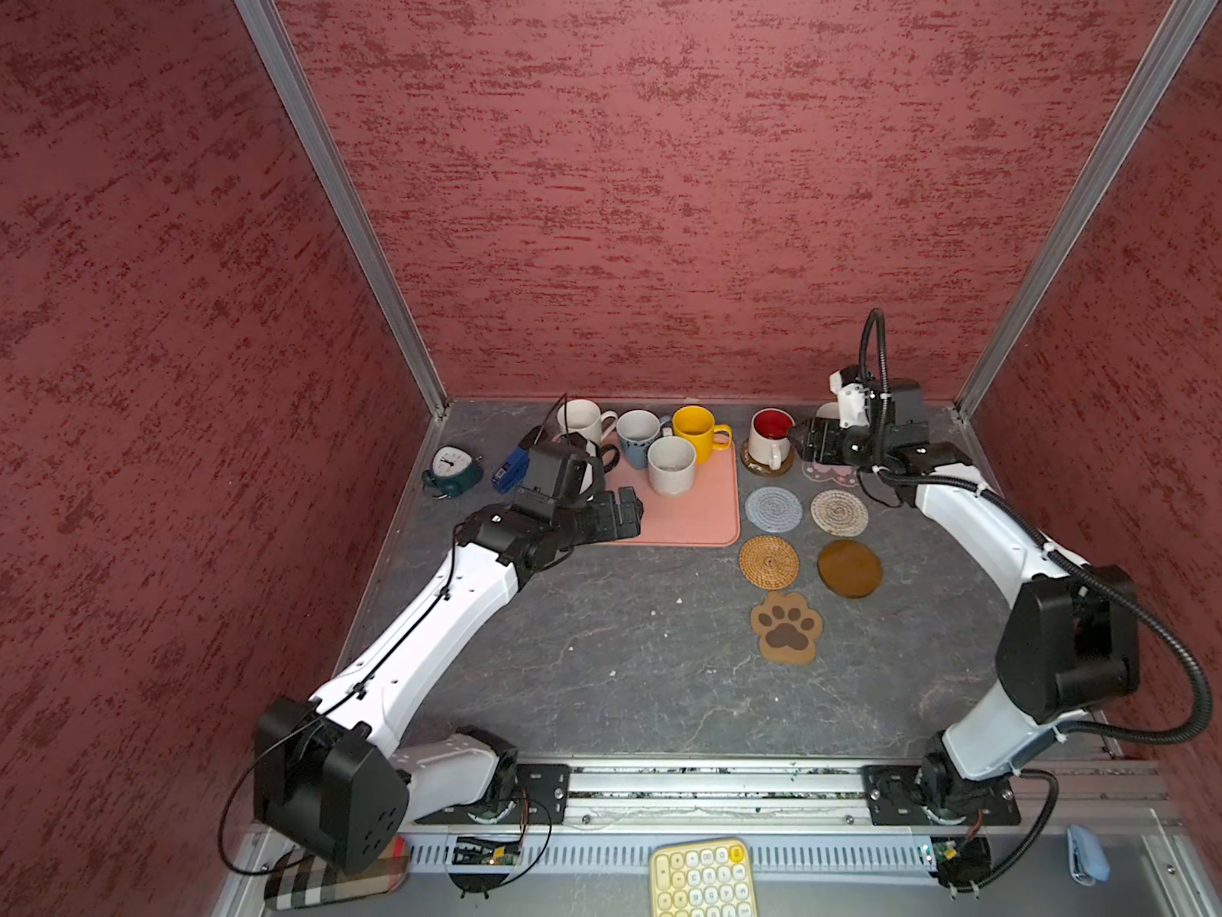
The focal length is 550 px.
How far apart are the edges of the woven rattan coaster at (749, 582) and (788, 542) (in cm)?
10.6
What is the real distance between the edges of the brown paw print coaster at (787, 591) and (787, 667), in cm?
12.2
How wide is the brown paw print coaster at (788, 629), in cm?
12.1
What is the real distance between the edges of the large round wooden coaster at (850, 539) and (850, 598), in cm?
10.7
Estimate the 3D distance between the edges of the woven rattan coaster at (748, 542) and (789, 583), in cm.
10.1
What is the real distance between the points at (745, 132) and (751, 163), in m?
0.05
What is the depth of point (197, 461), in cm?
64.8
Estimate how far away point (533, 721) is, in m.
0.82
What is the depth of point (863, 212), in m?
0.92
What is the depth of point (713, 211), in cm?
92.0
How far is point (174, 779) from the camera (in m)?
0.62
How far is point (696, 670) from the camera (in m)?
0.87
